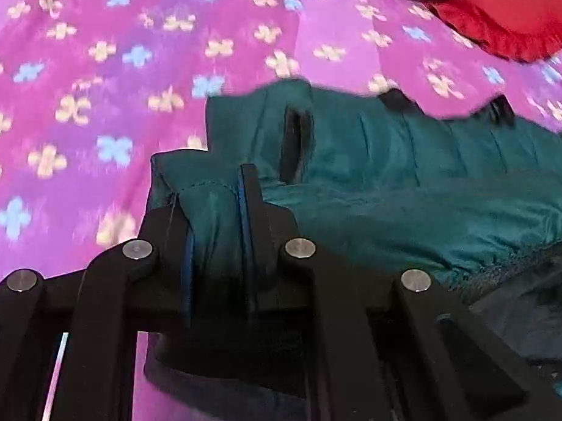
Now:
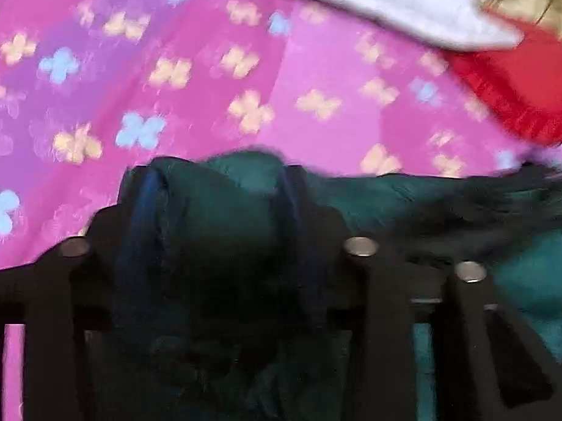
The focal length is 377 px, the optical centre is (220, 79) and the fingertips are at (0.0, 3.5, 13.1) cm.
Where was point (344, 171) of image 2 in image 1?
[356, 93]
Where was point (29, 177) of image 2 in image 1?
[136, 126]
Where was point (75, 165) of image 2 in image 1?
[168, 113]
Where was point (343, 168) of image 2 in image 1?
[354, 91]
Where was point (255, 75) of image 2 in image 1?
[281, 40]
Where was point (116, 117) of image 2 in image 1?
[188, 80]
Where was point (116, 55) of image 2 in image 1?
[178, 42]
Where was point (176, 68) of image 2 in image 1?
[222, 44]
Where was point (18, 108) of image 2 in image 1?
[115, 87]
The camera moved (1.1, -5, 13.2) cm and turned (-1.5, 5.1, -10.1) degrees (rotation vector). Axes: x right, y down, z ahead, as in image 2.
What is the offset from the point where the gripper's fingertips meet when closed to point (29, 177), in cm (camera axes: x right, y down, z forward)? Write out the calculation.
Match in image 1: (136, 126)
Lens distortion: too large to triangulate
Depth ≈ 23.9 cm
Right of the camera ≈ -13.7 cm
Down from the camera ≈ 7.1 cm
From the fingertips = (right, down, depth) - fingertips = (-13.7, 7.1, 23.9) - (0.0, 3.5, 13.1) = (-13.7, 3.6, 10.8) cm
Would closing now pinch that exact spot? no
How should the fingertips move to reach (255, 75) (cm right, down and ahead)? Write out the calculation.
Match in image 1: (281, 40)
Lens distortion: small
Corrected for the turn = (281, 40) rotated by (1.5, -5.1, 10.1) degrees = (254, 39)
Parallax in y = 39 - 75 = -36 px
Pixels from centre = 39 - 79 = -40 px
Depth = (focal length * move down - pixels from centre * move ahead) / parallax = (377 * (-5) - (-40) * 13.2) / (-36) = (-1885 - (-528)) / (-36) = -1357 / (-36) = 37.7 cm
Right of the camera = (x - centre x) * depth / focal length = (255 - 220) * 37.7 / 377 = 3.5 cm
Down from the camera = (y - centre y) * depth / focal length = (75 - 79) * 37.7 / 377 = -0.4 cm
From the fingertips = (right, down, depth) - fingertips = (3.5, -0.4, 37.7) - (0.0, 3.5, 13.1) = (3.5, -3.9, 24.6) cm
Would closing now pinch that exact spot? no
